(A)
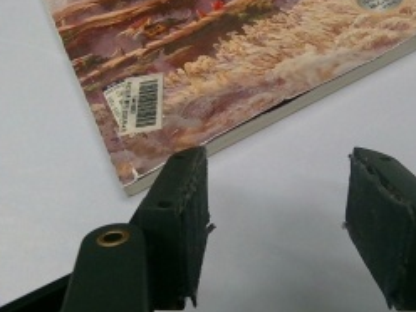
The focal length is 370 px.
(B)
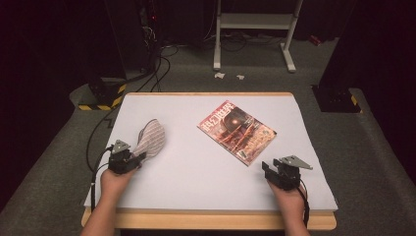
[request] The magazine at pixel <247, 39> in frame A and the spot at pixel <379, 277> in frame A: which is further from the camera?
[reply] The magazine at pixel <247, 39> in frame A.
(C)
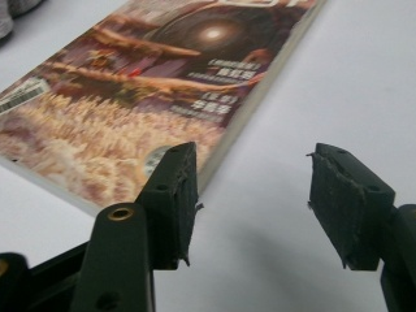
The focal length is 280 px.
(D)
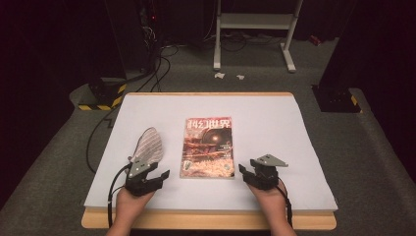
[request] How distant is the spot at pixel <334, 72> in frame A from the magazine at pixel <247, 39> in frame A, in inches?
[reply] About 2 inches.
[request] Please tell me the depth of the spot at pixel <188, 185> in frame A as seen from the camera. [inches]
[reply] About 3 inches.
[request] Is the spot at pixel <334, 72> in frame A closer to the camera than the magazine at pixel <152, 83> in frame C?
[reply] Yes.
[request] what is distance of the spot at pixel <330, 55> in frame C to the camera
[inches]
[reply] About 8 inches.
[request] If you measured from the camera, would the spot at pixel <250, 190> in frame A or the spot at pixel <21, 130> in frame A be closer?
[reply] The spot at pixel <250, 190> in frame A.
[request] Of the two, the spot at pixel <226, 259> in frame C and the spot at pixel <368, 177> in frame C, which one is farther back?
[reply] The spot at pixel <226, 259> in frame C.
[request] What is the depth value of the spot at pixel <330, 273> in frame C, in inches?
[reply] About 4 inches.
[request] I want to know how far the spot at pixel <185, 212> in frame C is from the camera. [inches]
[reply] About 3 inches.
